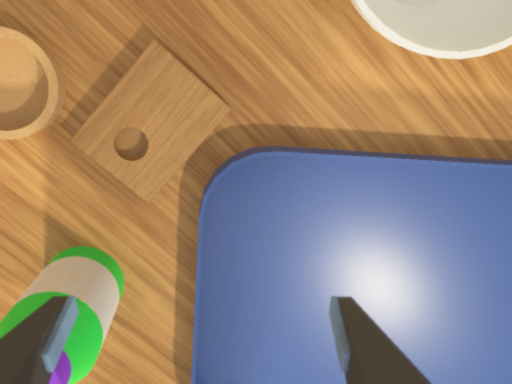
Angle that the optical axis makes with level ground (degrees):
74 deg
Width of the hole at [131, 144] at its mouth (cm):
1.8 cm
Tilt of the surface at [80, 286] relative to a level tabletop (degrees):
90 deg
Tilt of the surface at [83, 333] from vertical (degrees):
27 deg
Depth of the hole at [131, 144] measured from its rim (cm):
0.7 cm
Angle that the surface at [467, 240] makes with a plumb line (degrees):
90 deg
